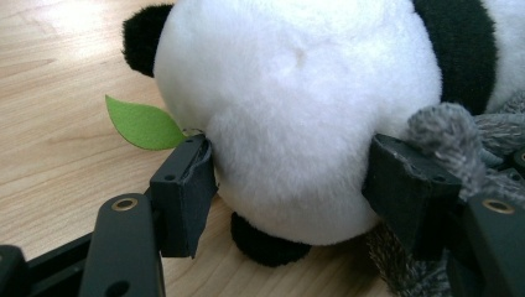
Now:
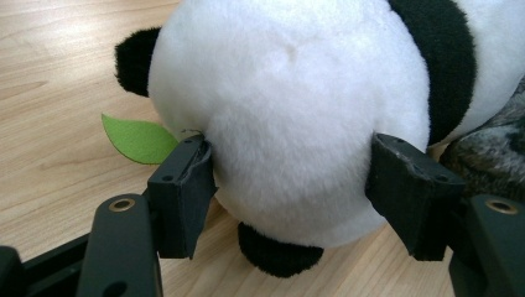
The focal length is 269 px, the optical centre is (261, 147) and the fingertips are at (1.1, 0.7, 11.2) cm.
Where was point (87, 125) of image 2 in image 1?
[94, 103]
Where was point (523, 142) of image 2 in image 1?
out of view
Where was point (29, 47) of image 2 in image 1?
[37, 25]
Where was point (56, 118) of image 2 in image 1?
[63, 95]
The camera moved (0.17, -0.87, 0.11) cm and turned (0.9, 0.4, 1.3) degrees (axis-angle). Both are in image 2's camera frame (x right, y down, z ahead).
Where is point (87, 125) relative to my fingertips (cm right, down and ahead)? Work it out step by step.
Same point in image 1: (94, 103)
Lens distortion: small
With the camera's turn undone = (94, 103) rotated by (-0.9, -0.4, -1.3) degrees = (91, 111)
Parallax in y = 111 - 125 = -14 px
Pixels from centre = 111 - 147 = -36 px
Depth = (focal length * move down - pixels from centre * move ahead) / parallax = (269 * (-0.87) - (-36) * 0.11) / (-14) = (-234.03 - (-3.96)) / (-14) = -230.07 / (-14) = 16.4 cm
Right of the camera = (x - centre x) * depth / focal length = (87 - 261) * 16.4 / 269 = -10.6 cm
Down from the camera = (y - centre y) * depth / focal length = (125 - 147) * 16.4 / 269 = -1.3 cm
From the fingertips = (right, down, depth) - fingertips = (-10.6, -1.3, 16.4) - (1.1, 0.7, 11.2) = (-11.7, -2.0, 5.2) cm
Between the fingers? no
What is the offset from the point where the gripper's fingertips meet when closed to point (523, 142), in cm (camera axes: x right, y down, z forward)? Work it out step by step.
Same point in image 1: out of view, so can't triangulate
Depth ≈ 16.3 cm
Right of the camera = (x - centre x) * depth / focal length = (523 - 261) * 16.3 / 269 = 15.9 cm
Down from the camera = (y - centre y) * depth / focal length = (142 - 147) * 16.3 / 269 = -0.3 cm
From the fingertips = (right, down, depth) - fingertips = (15.9, -0.3, 16.3) - (1.1, 0.7, 11.2) = (14.8, -1.0, 5.1) cm
Between the fingers? no
